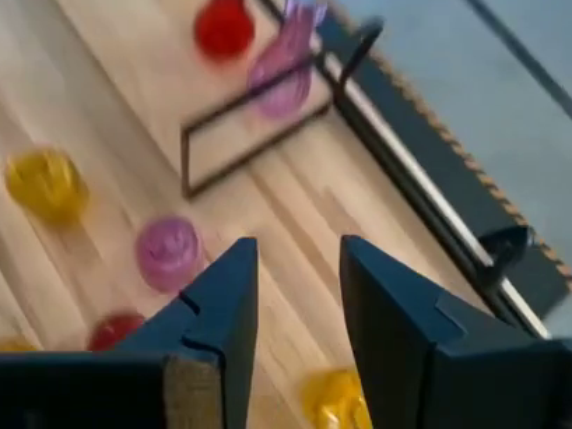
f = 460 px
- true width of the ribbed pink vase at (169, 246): 0.055 meters
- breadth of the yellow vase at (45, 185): 0.057 meters
